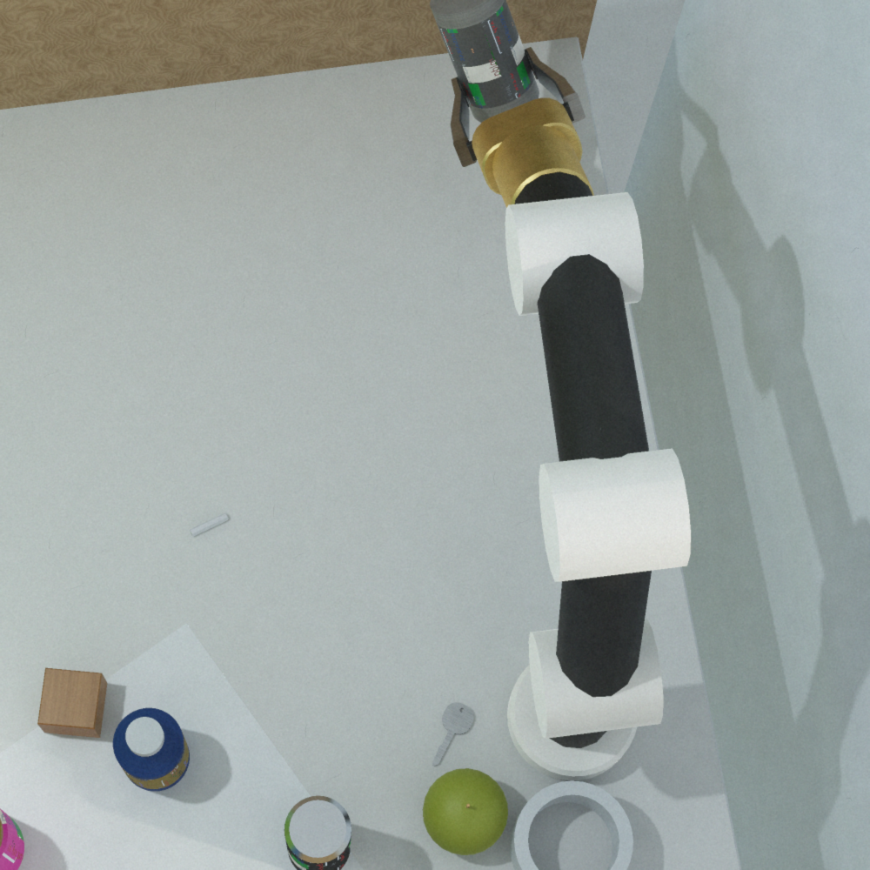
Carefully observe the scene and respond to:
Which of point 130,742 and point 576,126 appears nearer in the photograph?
point 130,742

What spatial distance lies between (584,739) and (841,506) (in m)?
0.284

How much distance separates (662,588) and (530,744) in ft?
0.628

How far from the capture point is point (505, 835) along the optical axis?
1877 millimetres

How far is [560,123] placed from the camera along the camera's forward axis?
1.775m

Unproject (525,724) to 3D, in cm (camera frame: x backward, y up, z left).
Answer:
(-187.0, -24.5, -7.6)

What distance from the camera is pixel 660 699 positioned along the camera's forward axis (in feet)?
5.559

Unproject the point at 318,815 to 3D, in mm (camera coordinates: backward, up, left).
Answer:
(-1742, -300, 92)

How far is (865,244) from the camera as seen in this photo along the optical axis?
1.633 meters

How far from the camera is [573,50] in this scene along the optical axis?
2.092 metres

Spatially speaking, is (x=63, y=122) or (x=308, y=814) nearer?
(x=308, y=814)

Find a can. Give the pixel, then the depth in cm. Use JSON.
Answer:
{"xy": [317, 834], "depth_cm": 173.8}

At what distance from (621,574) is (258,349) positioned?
561 mm

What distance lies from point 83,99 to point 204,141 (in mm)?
121

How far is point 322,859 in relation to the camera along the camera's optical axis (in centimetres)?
173.4

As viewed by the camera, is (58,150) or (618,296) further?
(58,150)

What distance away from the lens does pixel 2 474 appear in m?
1.949

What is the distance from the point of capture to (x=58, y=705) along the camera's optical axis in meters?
1.845
